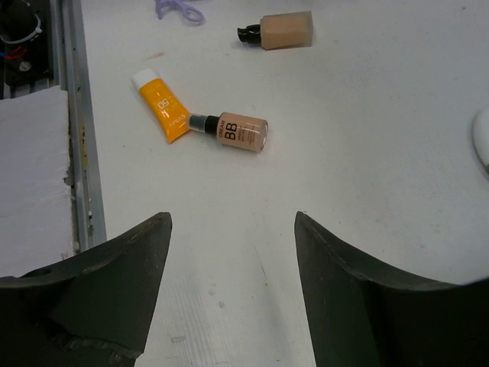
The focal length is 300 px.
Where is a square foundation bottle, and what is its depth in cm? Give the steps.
Pixel: (283, 30)
Edge pixels: (238, 35), (312, 28)
Apparent size = √((312 - 238)² + (35 - 28)²) = 74 px
Actual size ≈ 9.9 cm
Depth = focal length · actual size / apparent size = 300 · 9.9 / 74 = 40.1 cm
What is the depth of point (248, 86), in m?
0.397
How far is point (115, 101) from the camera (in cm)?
41.4
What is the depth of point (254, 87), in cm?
39.5
